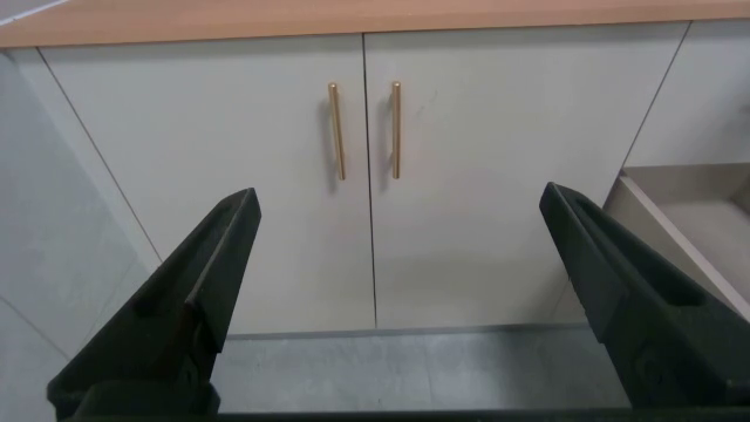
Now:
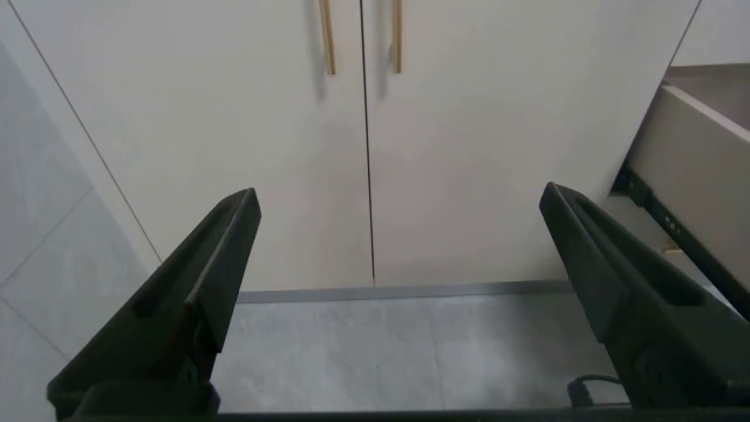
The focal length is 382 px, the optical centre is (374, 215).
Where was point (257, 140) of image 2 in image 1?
[277, 221]
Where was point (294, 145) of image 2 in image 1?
[309, 225]
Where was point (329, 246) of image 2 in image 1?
[337, 299]
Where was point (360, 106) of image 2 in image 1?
[365, 196]
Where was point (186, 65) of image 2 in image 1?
[221, 169]
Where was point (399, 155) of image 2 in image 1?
[398, 231]
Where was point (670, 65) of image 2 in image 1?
[624, 165]
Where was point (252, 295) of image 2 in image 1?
[265, 335]
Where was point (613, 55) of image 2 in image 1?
[578, 158]
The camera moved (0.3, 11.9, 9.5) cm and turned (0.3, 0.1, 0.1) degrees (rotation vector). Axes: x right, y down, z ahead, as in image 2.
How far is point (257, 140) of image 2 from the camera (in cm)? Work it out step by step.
Same point in image 1: (277, 221)
Lens distortion: small
With the camera's turn undone = (277, 221) rotated by (-0.3, -0.1, -0.1) degrees = (276, 223)
Parallax in y = 223 - 140 = 83 px
Pixels from centre = 223 - 215 = 8 px
Depth = (focal length * move down - pixels from centre * move ahead) / parallax = (382 * 11.9 - 8 * 9.5) / 83 = (4545.8 - 76) / 83 = 4469.8 / 83 = 53.9 cm
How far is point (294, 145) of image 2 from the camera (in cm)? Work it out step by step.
Same point in image 1: (309, 225)
Lens distortion: small
With the camera's turn undone = (309, 225) rotated by (-0.3, -0.1, -0.1) degrees = (308, 227)
Parallax in y = 227 - 145 = 82 px
Pixels from centre = 227 - 215 = 12 px
Depth = (focal length * move down - pixels from centre * move ahead) / parallax = (382 * 11.9 - 12 * 9.5) / 82 = (4545.8 - 114) / 82 = 4431.8 / 82 = 54.0 cm
